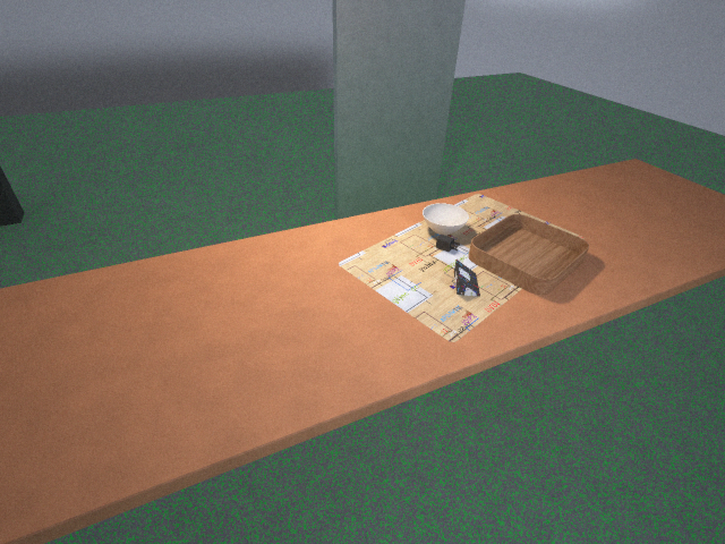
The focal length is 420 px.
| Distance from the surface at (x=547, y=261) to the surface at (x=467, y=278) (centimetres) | 22.4 |
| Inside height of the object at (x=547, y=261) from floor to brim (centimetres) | 3.7 |
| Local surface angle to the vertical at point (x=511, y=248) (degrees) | 90 |
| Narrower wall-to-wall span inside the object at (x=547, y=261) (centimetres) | 19.1 |
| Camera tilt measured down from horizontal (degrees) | 37 |
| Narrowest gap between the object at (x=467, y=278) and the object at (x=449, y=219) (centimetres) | 11.5 |
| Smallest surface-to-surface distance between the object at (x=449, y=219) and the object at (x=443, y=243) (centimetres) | 1.3 |
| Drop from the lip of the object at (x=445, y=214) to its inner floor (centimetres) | 4.4 |
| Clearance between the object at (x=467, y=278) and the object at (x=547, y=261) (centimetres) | 2.8 |
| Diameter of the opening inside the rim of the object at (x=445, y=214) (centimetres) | 10.8 |
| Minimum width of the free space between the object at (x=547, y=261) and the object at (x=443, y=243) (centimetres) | 2.4 |
